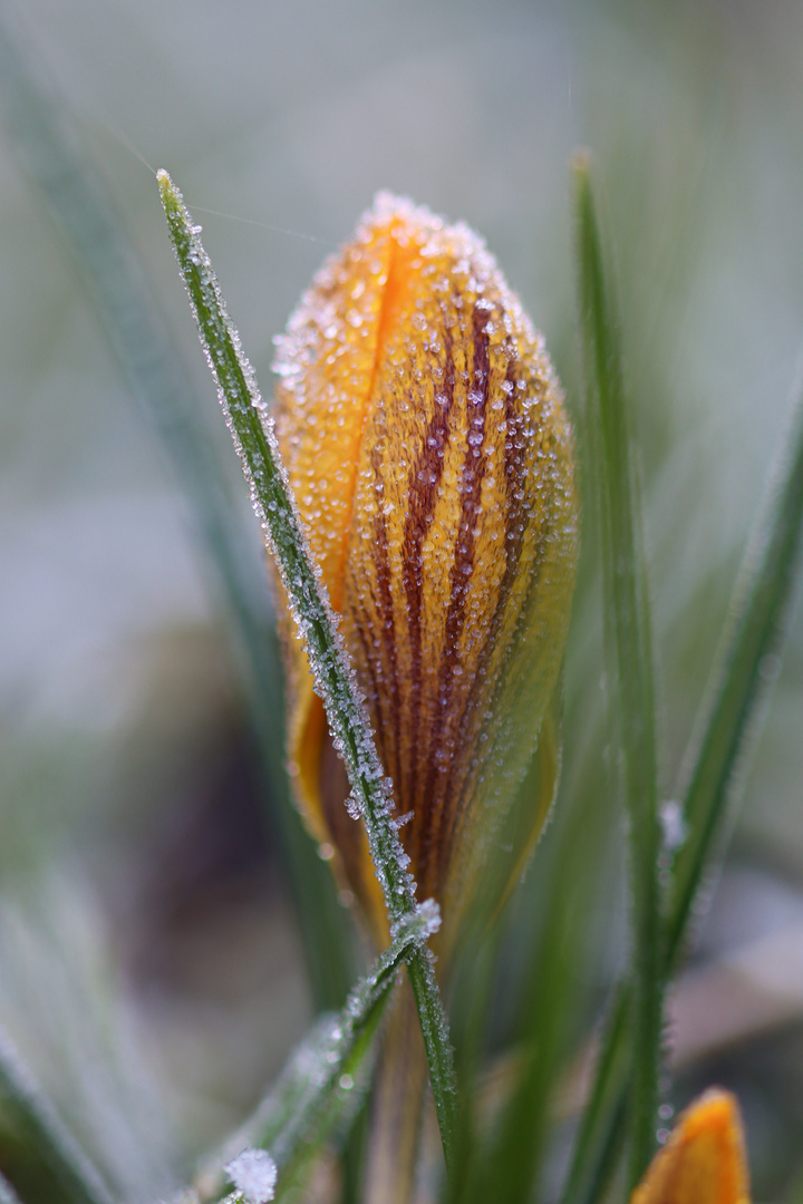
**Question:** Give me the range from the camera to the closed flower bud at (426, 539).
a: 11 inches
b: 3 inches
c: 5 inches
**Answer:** b

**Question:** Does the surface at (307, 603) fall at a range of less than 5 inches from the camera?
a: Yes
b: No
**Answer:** a

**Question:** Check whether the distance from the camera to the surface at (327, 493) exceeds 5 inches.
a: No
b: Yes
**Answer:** a

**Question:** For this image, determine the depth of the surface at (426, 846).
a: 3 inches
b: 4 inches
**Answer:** a

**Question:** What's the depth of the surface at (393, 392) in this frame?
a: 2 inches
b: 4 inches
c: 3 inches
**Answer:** c

